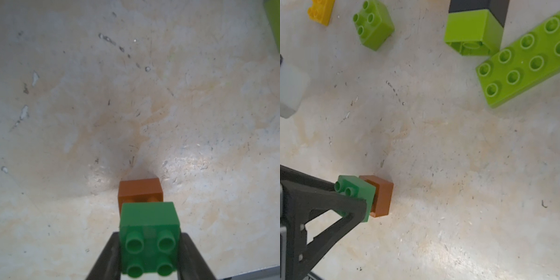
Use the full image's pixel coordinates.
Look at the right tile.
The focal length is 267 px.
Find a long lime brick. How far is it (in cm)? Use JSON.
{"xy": [529, 60], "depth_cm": 17.6}
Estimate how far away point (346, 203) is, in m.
0.204
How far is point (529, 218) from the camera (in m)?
0.188
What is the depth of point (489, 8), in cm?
17.9
